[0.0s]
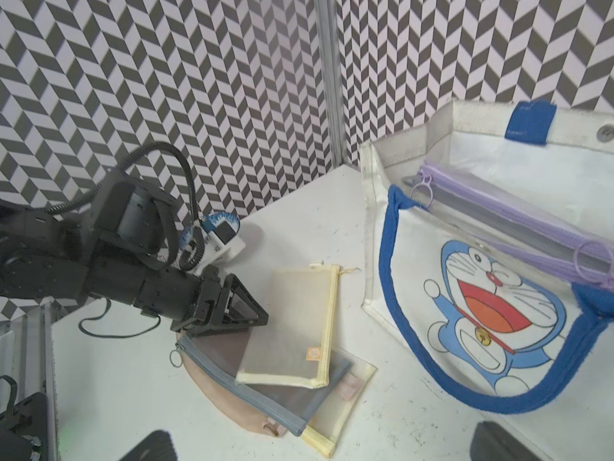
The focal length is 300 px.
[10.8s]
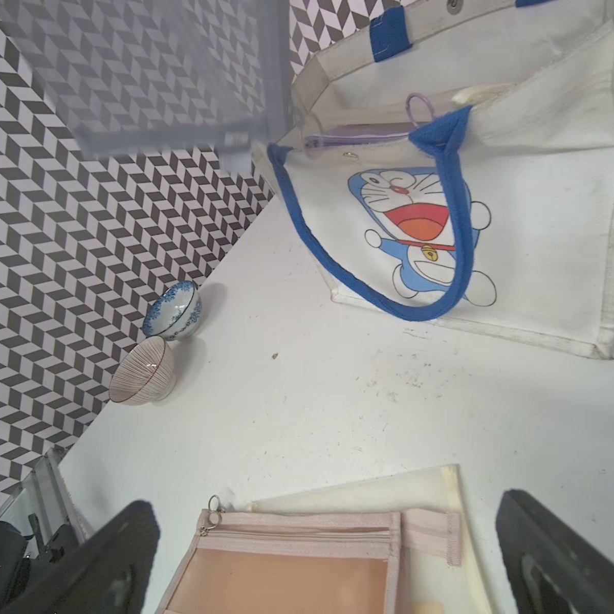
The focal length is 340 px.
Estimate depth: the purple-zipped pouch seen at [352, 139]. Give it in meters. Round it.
Approx. 0.25 m.

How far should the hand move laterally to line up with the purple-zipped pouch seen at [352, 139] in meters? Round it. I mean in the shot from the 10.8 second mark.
0.03 m right.

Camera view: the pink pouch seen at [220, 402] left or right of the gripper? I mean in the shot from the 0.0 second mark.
Left.

